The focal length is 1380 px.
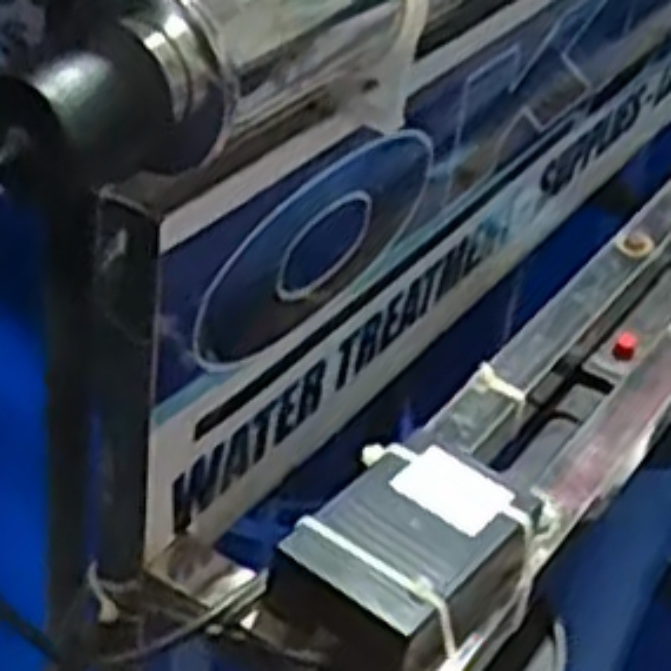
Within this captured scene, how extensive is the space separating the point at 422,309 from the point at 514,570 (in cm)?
17.5

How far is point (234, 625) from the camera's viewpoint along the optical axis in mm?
512

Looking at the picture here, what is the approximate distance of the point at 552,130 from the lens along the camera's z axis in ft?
2.521

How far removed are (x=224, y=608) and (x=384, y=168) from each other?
0.635ft

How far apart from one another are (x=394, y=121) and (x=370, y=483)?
0.453 ft

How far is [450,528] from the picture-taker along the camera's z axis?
52.2cm

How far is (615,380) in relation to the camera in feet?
2.368

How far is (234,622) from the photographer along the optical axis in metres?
0.515

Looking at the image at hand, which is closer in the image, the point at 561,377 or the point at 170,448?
the point at 170,448

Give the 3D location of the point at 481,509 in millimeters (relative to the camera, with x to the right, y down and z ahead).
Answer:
(56, 67, 530)

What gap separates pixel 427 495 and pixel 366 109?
0.485 ft

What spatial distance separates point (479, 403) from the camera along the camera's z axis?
0.637 m

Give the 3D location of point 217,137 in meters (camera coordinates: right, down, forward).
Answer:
(-0.036, -0.059, 0.417)

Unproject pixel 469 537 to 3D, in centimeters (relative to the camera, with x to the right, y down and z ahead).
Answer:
(5.0, 7.6, 52.2)

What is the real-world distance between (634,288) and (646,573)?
17.7 centimetres

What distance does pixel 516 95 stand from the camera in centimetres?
69.1

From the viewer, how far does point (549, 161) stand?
79.4 centimetres

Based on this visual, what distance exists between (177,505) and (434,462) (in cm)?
10.2

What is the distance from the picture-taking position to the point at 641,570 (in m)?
0.835
